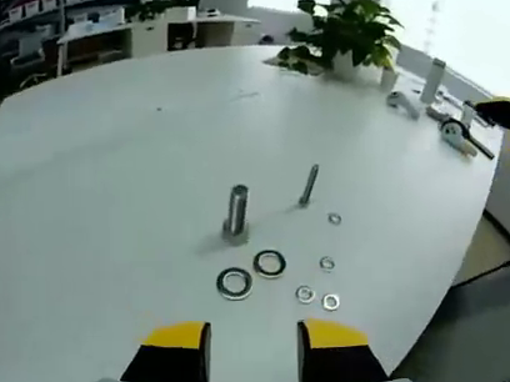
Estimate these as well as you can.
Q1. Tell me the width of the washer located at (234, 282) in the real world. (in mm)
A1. 35

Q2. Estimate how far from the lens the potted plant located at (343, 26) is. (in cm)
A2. 71.8

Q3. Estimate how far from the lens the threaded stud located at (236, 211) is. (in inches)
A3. 10.4

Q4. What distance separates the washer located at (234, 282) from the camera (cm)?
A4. 25.6

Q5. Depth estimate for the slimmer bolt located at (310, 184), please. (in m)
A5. 0.325

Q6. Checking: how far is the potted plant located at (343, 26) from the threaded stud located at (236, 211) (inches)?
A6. 33.0

